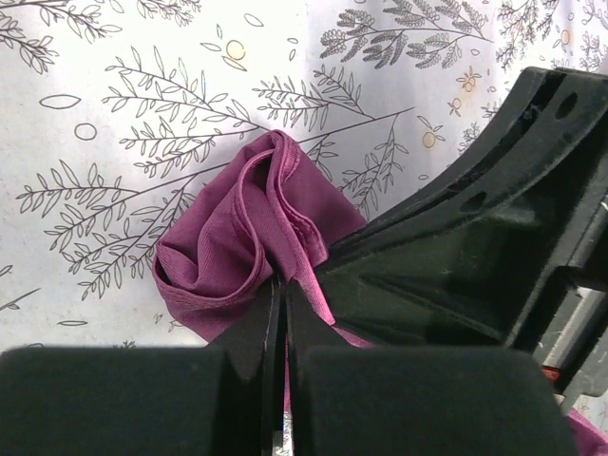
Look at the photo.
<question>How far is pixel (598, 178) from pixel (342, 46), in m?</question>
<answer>0.12 m</answer>
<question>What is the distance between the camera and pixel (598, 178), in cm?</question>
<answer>10 cm</answer>
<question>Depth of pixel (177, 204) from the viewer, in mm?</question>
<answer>148 mm</answer>
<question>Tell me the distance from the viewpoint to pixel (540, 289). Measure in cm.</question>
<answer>11 cm</answer>
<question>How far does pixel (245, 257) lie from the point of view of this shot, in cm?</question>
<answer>14 cm</answer>
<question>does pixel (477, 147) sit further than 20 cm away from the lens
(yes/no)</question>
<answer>No</answer>
